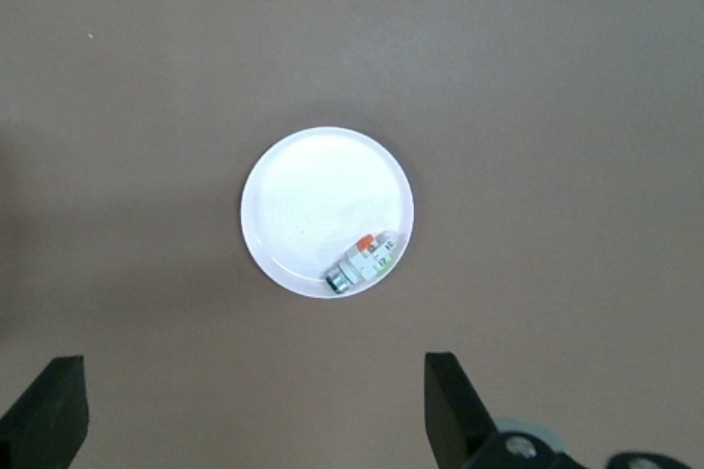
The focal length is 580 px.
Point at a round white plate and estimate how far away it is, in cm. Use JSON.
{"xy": [328, 186], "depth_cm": 62.5}
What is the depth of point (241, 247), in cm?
63.3
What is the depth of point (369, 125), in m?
0.62
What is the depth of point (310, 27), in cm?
61.5
